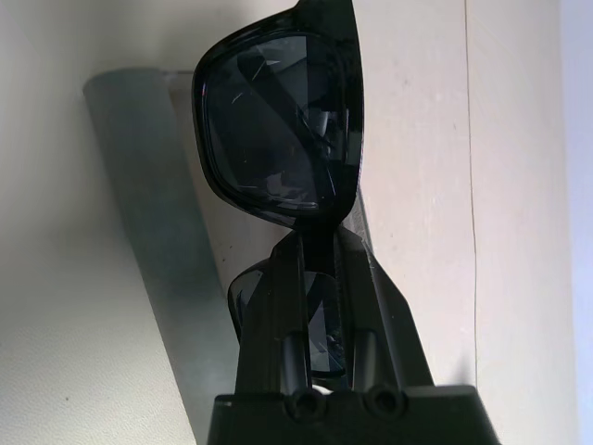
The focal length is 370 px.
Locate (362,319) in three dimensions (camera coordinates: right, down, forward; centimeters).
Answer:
(1.7, 2.3, 8.7)

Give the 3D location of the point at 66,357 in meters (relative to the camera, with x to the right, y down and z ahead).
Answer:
(-0.085, 0.051, 0.136)

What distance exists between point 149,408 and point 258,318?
0.10 meters

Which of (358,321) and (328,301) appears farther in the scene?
(328,301)

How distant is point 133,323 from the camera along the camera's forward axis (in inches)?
6.05

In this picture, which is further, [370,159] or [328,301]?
[370,159]

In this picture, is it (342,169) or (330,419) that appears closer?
(330,419)

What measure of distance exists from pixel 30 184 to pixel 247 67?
3.50 inches

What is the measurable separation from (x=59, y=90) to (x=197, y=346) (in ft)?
0.40

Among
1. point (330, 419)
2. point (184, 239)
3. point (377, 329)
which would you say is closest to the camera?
point (330, 419)

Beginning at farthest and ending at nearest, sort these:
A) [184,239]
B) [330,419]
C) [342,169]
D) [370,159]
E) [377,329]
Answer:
1. [370,159]
2. [184,239]
3. [342,169]
4. [377,329]
5. [330,419]

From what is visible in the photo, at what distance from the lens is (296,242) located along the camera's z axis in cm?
12.3

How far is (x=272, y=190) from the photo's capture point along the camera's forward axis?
0.13m

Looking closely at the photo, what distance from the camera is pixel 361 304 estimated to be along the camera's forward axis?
92 mm

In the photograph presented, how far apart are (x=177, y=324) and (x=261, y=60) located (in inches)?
4.64

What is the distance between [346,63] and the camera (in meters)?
0.11

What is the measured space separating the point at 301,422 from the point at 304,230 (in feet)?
0.25

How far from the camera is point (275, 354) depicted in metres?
0.08

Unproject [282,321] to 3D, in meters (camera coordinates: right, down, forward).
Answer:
(-0.002, 0.024, 0.089)

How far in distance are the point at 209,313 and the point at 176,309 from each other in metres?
0.02

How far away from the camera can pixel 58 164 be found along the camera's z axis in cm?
13.7

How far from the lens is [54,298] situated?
0.441ft

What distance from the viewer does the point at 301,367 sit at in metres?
0.08
